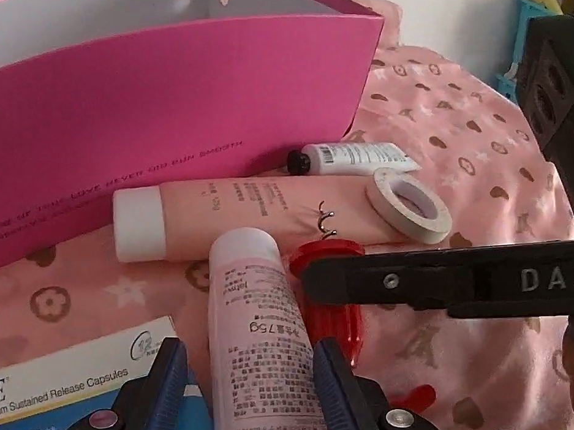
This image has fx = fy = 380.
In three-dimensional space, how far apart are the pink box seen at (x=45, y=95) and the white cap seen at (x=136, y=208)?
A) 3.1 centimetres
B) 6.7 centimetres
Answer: B) 6.7 centimetres
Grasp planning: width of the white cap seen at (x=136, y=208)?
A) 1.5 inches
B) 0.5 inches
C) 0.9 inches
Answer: C) 0.9 inches
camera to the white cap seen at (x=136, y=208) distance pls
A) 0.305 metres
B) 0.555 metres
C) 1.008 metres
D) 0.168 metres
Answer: D) 0.168 metres
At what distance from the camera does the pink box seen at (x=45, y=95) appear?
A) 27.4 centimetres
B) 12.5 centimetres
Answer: B) 12.5 centimetres
